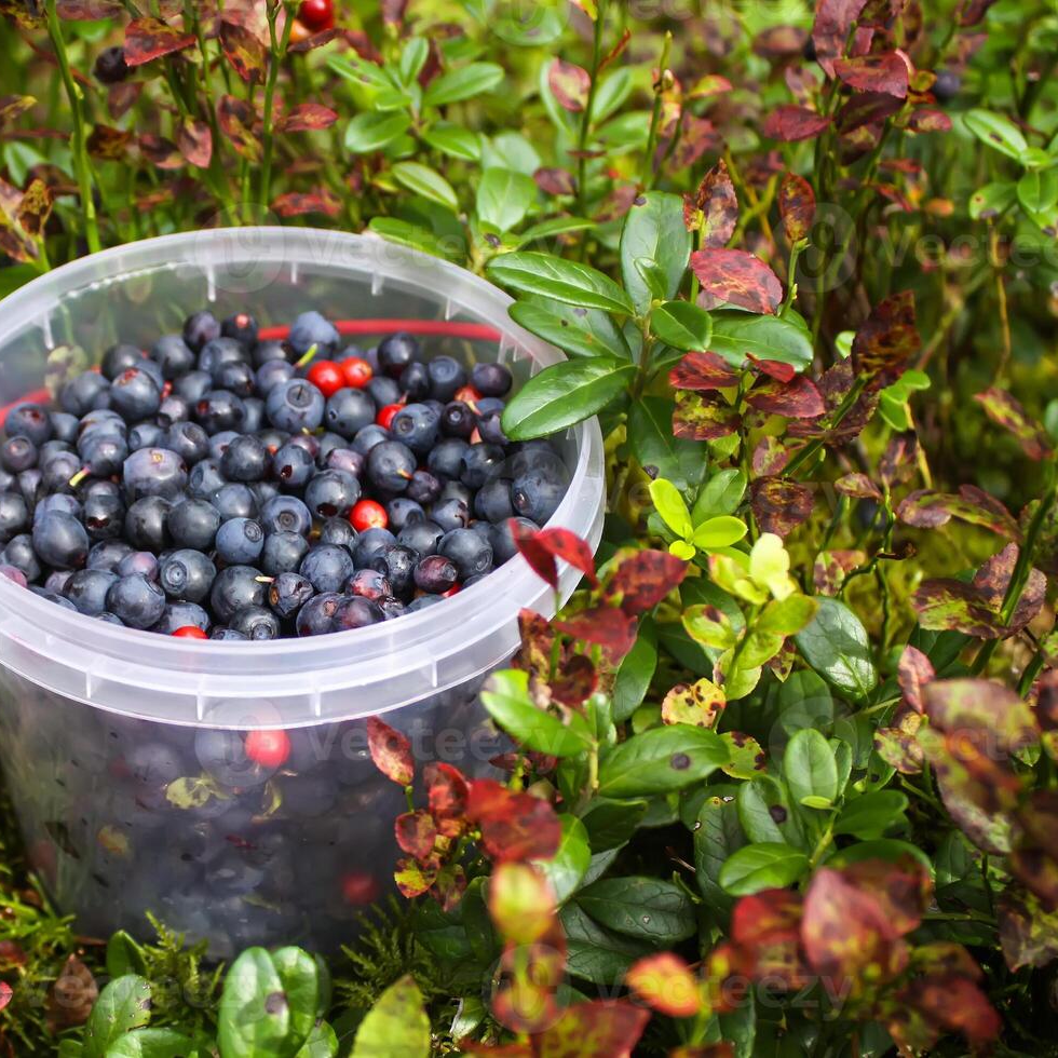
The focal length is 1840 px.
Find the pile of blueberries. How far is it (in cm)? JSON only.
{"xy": [263, 483], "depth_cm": 35.3}
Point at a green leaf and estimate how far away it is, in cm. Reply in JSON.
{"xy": [557, 281], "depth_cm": 31.3}
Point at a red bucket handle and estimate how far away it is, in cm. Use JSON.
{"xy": [270, 334], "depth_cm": 39.1}
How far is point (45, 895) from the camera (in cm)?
36.4
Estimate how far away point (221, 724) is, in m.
0.299
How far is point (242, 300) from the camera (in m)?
0.393
